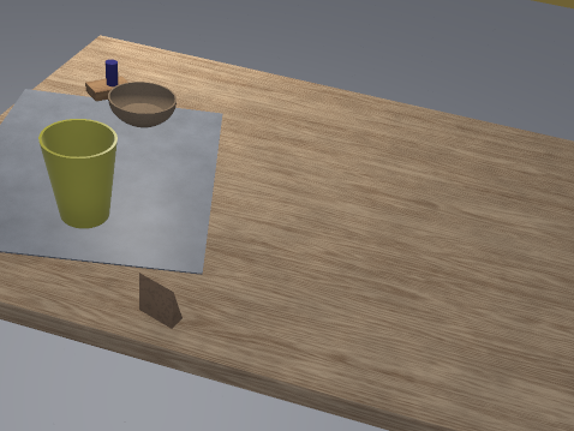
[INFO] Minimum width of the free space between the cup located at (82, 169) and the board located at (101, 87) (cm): 24.8 cm
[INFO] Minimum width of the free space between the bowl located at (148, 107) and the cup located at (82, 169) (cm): 16.2 cm
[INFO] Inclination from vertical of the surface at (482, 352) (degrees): 90 deg
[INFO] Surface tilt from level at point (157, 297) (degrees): 90 deg
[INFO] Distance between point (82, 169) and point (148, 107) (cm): 31.6 cm
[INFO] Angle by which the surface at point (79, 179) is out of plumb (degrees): 7 deg
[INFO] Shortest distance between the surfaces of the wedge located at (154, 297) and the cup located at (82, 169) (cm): 13.2 cm
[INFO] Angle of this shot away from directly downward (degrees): 54 deg
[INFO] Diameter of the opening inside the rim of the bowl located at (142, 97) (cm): 9.5 cm
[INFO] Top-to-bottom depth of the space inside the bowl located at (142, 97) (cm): 2.8 cm
